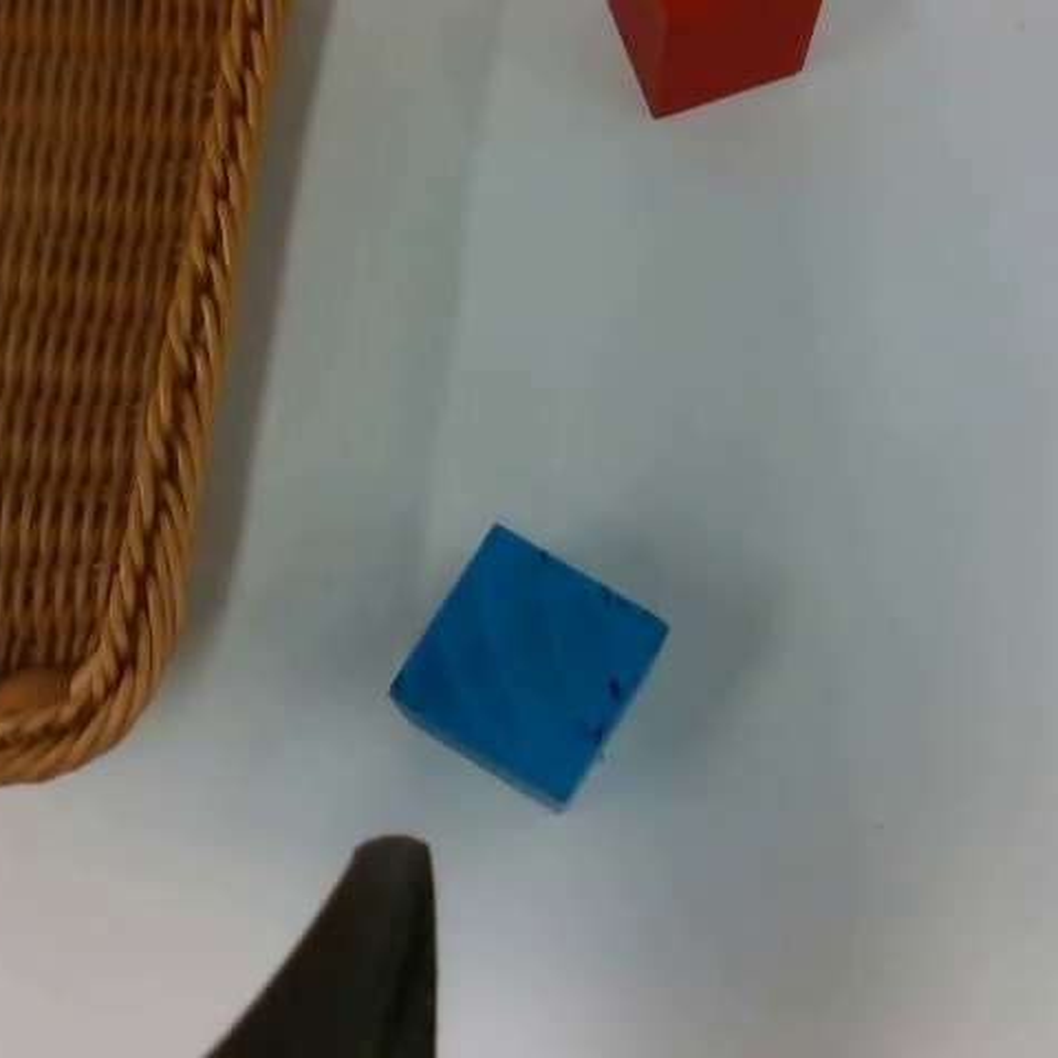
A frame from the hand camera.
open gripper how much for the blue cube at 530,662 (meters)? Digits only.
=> 0.049
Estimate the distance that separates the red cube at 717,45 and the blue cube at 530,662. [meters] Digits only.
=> 0.187
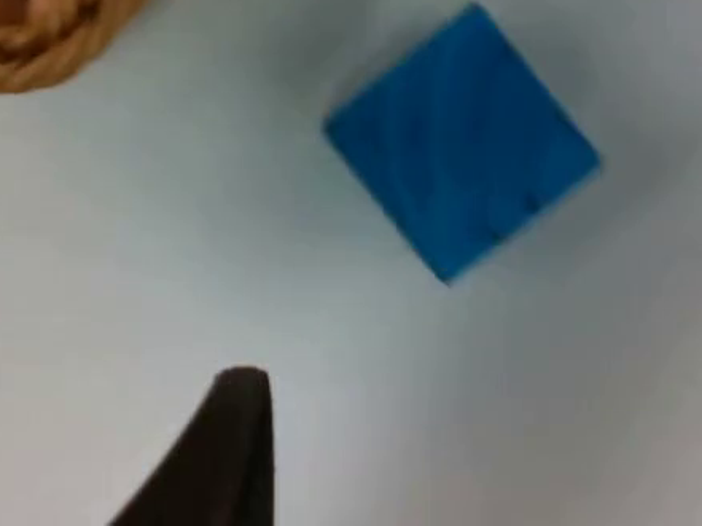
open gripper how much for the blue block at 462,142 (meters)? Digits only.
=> 0.049
